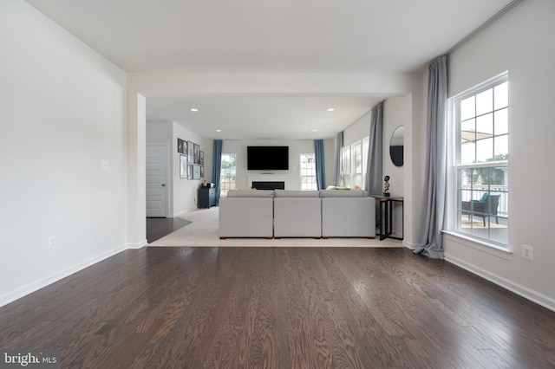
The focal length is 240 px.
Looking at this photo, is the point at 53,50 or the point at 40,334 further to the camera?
the point at 53,50

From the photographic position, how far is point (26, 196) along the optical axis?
2145mm

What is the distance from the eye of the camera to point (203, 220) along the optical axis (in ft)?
19.5

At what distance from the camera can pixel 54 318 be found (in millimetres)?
1730

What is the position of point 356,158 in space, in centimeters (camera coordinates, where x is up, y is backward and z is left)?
(70, -656, -217)

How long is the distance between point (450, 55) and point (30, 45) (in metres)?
4.48

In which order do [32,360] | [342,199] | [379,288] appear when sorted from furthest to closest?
1. [342,199]
2. [379,288]
3. [32,360]

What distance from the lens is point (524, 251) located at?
6.84 ft

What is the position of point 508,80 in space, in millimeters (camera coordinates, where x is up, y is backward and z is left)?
(963, -2211, -2130)

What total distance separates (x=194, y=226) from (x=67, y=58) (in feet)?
11.5

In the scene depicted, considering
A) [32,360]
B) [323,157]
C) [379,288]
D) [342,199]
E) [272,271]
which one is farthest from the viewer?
[323,157]

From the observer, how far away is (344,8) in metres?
2.21

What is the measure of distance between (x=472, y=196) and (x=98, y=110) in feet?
15.3

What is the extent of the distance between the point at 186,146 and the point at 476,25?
703cm

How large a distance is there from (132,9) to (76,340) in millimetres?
2702

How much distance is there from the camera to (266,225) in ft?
13.4

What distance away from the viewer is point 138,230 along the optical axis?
11.8 feet

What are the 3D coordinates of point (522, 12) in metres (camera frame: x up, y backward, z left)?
(1.49, -2.08, -2.12)

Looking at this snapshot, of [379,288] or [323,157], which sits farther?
[323,157]

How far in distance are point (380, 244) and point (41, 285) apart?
4.14 metres

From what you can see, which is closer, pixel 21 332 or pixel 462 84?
pixel 21 332

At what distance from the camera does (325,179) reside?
30.2 feet

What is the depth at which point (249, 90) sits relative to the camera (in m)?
3.52
